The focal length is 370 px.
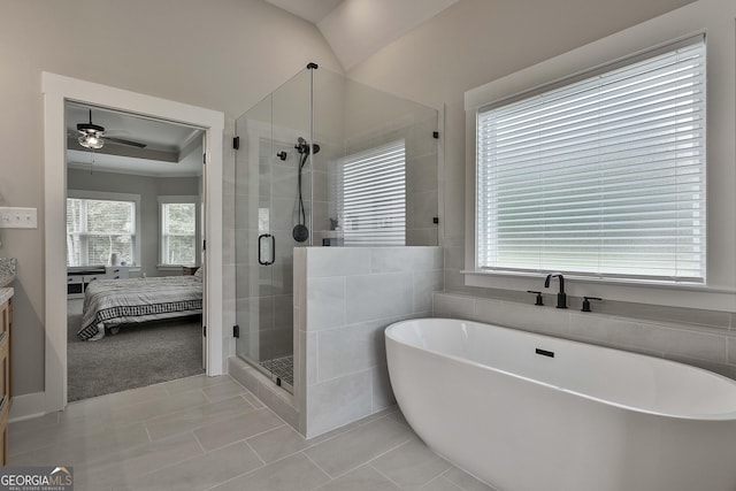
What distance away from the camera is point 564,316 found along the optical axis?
2064 millimetres

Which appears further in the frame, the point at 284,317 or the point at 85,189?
the point at 85,189

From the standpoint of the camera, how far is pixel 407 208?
2.90 m

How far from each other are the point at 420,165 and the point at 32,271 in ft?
8.93

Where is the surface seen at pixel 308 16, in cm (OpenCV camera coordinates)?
(-56, -218, 350)

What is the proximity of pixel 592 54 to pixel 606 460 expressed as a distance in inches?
78.4

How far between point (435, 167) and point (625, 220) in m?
1.36

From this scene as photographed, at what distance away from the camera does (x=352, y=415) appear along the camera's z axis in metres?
2.24

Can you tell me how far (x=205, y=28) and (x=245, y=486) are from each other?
3.20 m

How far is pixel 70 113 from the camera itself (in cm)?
449

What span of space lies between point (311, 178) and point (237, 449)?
1649mm

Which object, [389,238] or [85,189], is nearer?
[389,238]

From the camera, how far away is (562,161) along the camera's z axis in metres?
2.18

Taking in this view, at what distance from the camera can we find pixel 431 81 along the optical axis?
2971 mm

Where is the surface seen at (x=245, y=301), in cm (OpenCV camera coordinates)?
(-102, 47, 306)

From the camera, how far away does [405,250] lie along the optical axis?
2.59 metres

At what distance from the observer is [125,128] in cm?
531

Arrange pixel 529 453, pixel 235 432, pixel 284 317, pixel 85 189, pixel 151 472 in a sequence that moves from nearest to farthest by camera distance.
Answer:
pixel 529 453
pixel 151 472
pixel 235 432
pixel 284 317
pixel 85 189

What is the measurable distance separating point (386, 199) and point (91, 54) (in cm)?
225

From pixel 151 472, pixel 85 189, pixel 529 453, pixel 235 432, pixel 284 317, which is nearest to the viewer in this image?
pixel 529 453

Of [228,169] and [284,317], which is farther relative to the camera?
[228,169]

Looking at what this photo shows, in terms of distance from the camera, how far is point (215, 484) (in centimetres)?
165

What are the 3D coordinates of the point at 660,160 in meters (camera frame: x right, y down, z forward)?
(1.43, -0.42, 1.80)
